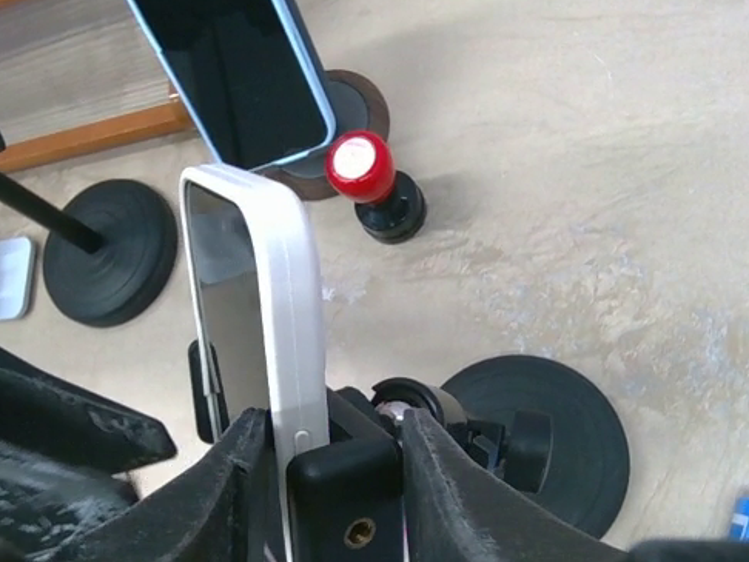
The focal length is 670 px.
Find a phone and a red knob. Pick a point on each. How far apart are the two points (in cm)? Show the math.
Phone: at (216, 19), depth ≈ 34.6 cm
Red knob: at (358, 165), depth ≈ 34.9 cm
Offset in the image plane ≈ 10.6 cm
Depth offset = 34.9 - 34.6 = 0.3 cm
Straight-line distance = √(offset in the image plane² + depth offset²) = √(10.6² + 0.3²) = 10.6 cm
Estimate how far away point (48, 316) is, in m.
0.506
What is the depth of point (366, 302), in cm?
41.3
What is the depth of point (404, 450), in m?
0.127
